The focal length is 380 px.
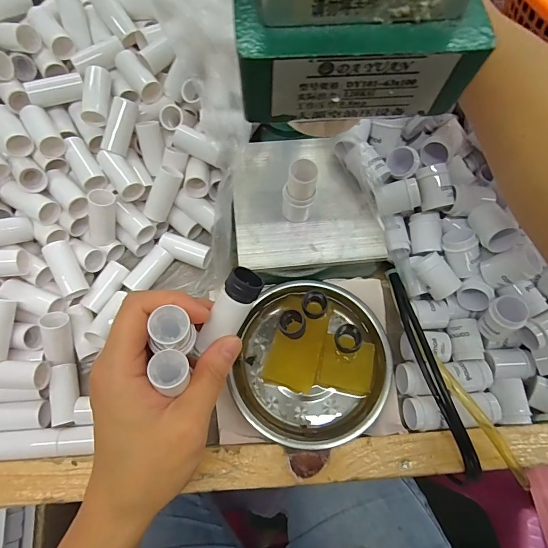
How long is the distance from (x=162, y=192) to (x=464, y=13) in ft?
0.848

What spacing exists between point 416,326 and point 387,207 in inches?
3.88

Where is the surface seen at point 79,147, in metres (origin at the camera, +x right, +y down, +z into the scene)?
(-0.168, -0.109, 0.325)

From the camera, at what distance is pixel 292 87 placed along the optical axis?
0.145m

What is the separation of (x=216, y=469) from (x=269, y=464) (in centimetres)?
4.0

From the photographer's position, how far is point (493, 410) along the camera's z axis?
292 millimetres

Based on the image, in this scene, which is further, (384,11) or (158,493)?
(158,493)

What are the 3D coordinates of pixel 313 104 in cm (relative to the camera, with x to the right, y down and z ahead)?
(1.6, -7.0, 15.5)

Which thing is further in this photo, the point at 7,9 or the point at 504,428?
the point at 7,9

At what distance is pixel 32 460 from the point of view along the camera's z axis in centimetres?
27.7

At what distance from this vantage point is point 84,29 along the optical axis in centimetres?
34.2

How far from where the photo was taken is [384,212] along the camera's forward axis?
0.308 m

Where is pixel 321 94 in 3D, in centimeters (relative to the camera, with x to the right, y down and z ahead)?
(1.9, -7.2, 15.0)

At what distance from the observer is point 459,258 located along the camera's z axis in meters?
0.309

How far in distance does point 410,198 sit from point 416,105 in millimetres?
153

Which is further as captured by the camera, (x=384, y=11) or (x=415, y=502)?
(x=415, y=502)

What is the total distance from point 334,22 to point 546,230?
6.87 inches

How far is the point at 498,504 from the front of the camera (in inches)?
20.49

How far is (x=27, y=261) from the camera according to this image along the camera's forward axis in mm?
304

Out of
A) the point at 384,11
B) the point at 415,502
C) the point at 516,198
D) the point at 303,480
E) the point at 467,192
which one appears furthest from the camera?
the point at 415,502

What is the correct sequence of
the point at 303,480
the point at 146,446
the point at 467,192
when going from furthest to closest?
the point at 467,192
the point at 303,480
the point at 146,446

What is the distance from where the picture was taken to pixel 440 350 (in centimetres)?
30.6

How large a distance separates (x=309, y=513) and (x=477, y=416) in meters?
0.236
